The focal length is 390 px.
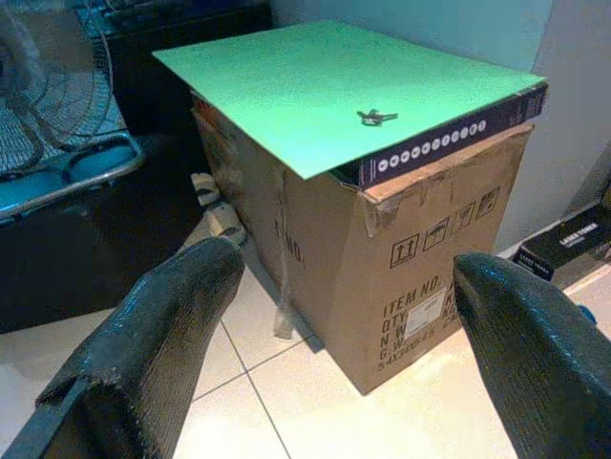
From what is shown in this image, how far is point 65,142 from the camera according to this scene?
0.938m

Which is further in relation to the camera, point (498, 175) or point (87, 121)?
point (87, 121)

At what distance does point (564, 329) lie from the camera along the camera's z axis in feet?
0.219

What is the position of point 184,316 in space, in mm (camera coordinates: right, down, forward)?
(-23, 16, 74)

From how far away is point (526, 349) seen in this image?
0.236 ft

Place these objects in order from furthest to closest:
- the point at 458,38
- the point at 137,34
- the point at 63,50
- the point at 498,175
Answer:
1. the point at 137,34
2. the point at 63,50
3. the point at 458,38
4. the point at 498,175

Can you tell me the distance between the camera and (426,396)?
2.504 feet

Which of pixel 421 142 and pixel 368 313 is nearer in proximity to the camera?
pixel 421 142

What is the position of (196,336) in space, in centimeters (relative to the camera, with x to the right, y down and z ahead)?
(-2.3, 2.2, 8.0)

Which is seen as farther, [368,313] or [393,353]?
[393,353]

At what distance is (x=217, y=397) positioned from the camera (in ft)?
2.621

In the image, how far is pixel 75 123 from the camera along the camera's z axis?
88.6 cm

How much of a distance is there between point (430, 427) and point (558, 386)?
76.1cm

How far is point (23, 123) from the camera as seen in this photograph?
0.841m

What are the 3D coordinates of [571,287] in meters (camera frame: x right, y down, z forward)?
(0.636, 0.134, 0.929)

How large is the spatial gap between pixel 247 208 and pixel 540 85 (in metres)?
0.664

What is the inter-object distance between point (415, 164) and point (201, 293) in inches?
17.70

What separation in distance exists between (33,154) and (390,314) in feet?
2.933

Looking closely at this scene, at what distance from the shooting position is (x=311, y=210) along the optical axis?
601mm

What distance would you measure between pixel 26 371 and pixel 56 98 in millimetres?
608

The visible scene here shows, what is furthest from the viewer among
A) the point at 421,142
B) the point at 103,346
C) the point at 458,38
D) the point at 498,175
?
the point at 458,38

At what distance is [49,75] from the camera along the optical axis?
80.4cm

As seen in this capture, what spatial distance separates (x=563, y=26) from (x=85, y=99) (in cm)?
91.9
